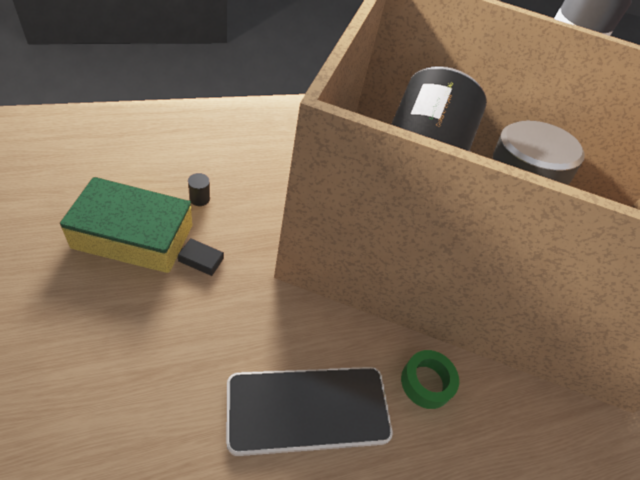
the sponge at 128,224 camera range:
46.0 centimeters
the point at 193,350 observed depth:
43.6 centimeters
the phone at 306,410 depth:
41.0 centimeters
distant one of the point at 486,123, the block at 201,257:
The point at 486,123
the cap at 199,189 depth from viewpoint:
51.8 centimeters
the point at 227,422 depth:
39.5 centimeters
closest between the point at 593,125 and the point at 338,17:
The point at 593,125
